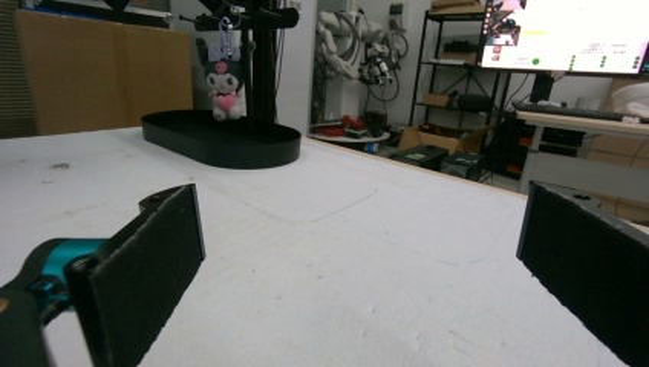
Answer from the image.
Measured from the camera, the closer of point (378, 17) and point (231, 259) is point (231, 259).
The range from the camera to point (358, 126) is 3.02 m.
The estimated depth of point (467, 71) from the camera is 2.97 m.
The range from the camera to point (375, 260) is 0.24 m.
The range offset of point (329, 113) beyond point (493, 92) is 0.55 m.
